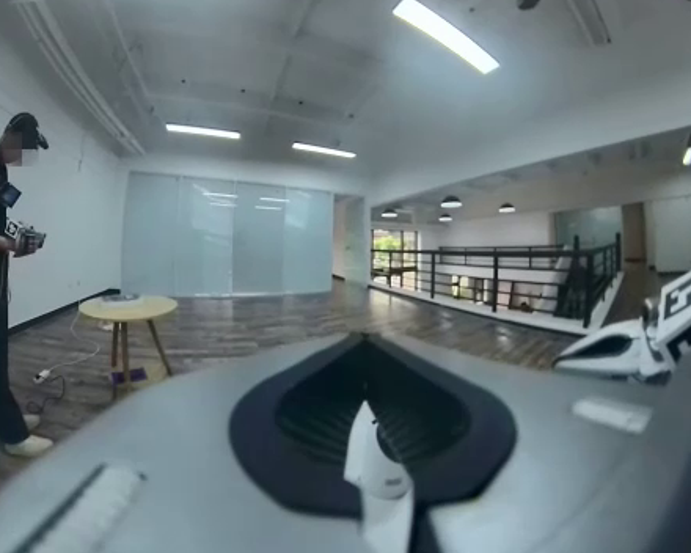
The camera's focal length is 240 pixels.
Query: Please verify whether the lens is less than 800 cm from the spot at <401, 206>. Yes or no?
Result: yes
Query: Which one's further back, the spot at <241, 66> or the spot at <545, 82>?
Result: the spot at <241, 66>
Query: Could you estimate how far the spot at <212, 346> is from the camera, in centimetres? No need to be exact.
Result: about 216 cm
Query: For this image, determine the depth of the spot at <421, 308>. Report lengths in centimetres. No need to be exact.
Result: about 362 cm
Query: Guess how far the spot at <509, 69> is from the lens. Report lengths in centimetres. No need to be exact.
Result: about 181 cm
